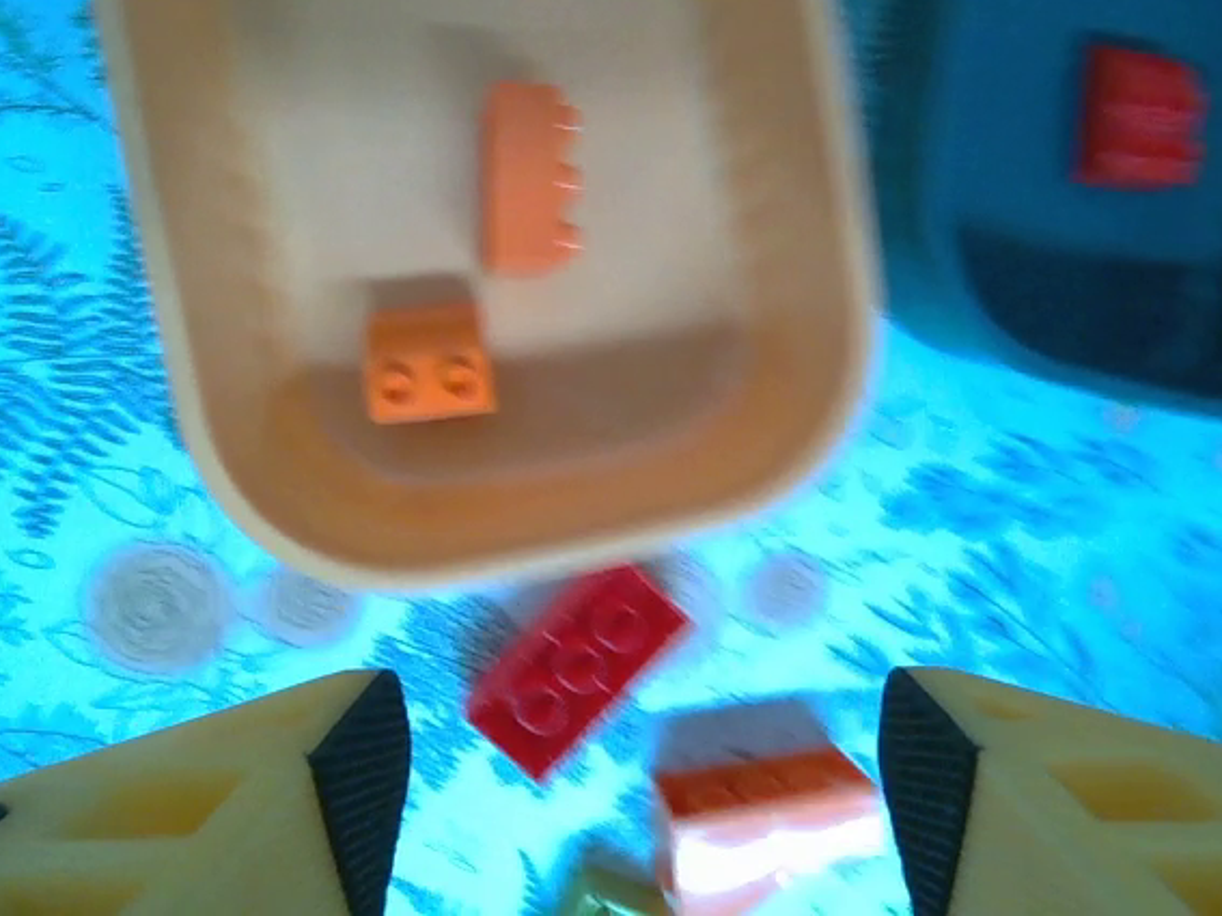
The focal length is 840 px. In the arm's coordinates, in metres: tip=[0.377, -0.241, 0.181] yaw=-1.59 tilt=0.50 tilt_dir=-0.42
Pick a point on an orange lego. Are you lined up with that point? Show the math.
Orange lego: pixel (531, 184)
Where the gripper would land: (546, 553)
Gap right in the image ≈ 0.000 m
Gap up in the image ≈ 0.093 m
Image right, in the arm's axes = (cos(yaw), sin(yaw)) = (cos(-1.59), sin(-1.59)) = (-0.019, -1.000)
Image up, in the arm's axes = (-sin(yaw), cos(yaw)) = (1.000, -0.019)
Move = gap right · image right + gap up · image up = 0.000 · (-0.019, -1.000) + 0.093 · (1.000, -0.019) = (0.093, -0.002) m
Goal = tip + move = (0.377, -0.241) + (0.093, -0.002) = (0.470, -0.243) m
Distance to move = √(0.093² + (-0.002)²) = 0.093 m
Lined up (within 0.02 m)? 0.093 ≥ 0.02, so no
